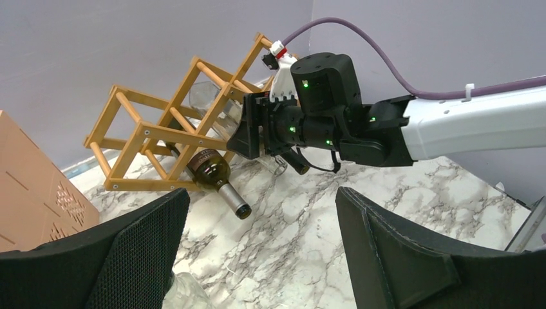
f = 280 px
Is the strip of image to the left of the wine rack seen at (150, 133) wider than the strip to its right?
No

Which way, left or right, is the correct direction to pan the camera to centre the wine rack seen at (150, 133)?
Left

